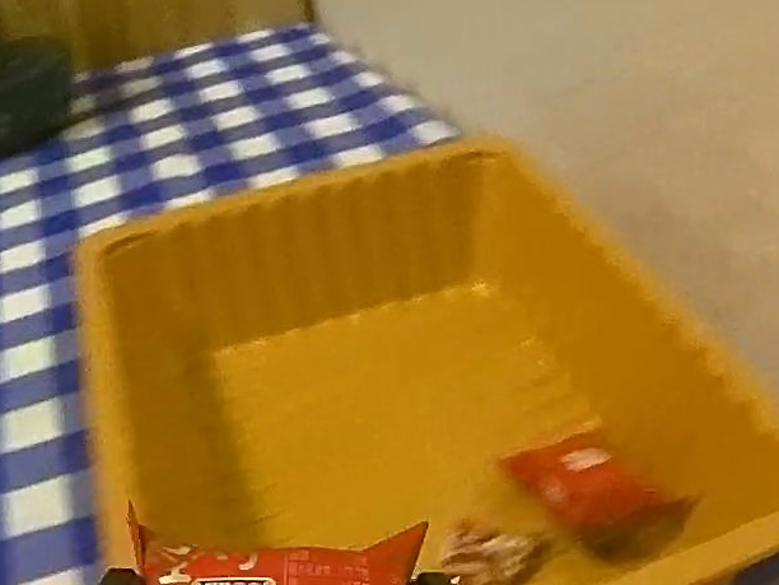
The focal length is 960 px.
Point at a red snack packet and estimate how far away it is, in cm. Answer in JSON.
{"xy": [579, 482], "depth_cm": 31.1}
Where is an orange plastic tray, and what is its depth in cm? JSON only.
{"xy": [325, 354], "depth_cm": 44.3}
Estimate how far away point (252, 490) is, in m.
0.383
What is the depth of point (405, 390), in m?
0.414
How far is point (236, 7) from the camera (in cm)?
80.4
